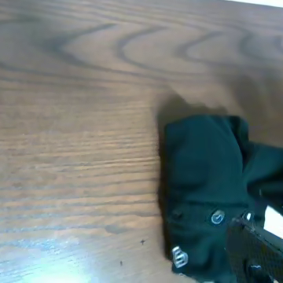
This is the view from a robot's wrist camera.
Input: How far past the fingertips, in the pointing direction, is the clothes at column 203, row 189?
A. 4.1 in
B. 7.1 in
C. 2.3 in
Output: B
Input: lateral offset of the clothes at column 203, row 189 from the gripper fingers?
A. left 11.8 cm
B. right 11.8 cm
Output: B
